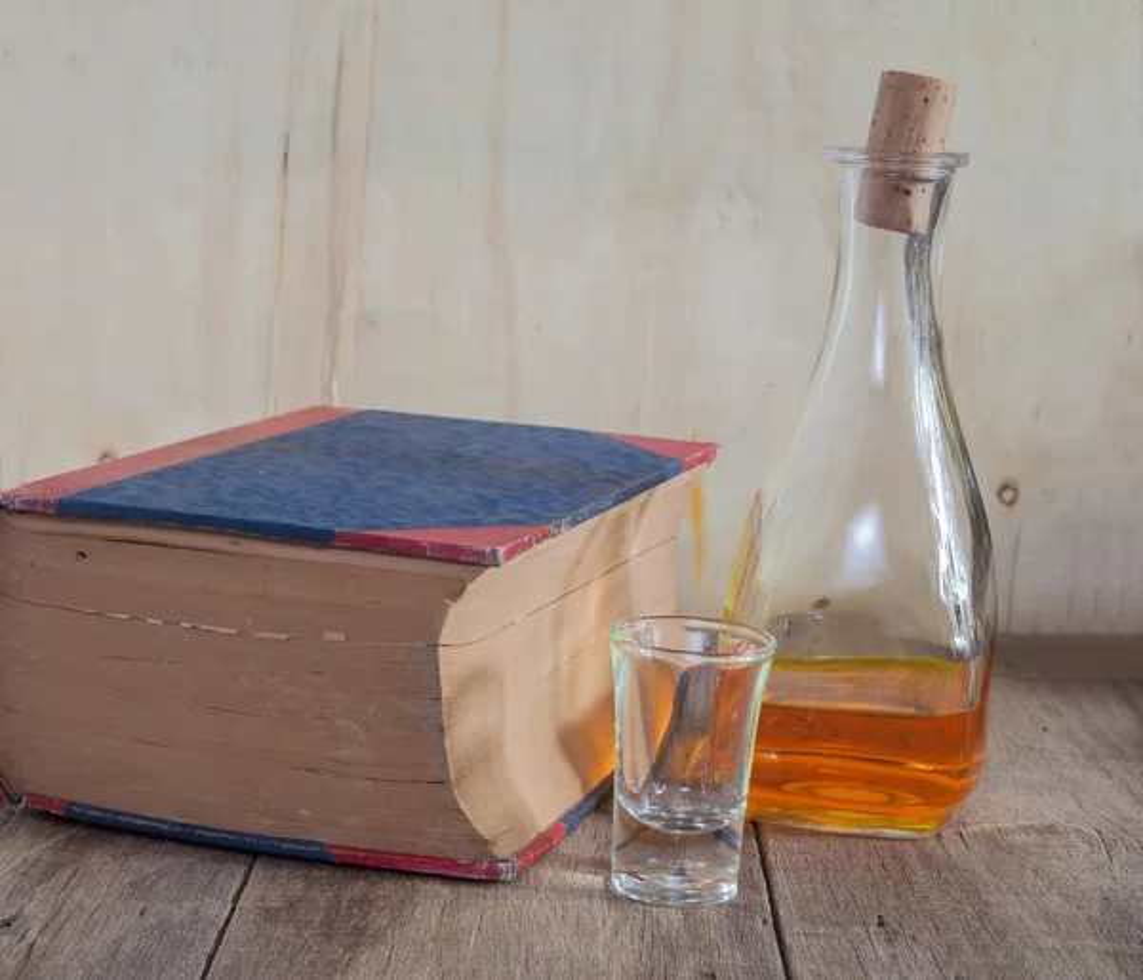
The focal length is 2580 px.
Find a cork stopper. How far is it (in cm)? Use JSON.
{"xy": [902, 134], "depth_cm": 68.4}
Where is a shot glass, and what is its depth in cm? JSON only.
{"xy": [682, 754], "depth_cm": 65.2}
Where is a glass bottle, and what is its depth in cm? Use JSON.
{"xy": [875, 546], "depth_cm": 71.4}
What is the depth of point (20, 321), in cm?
93.3
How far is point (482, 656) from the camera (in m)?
0.650
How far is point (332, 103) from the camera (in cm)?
90.9
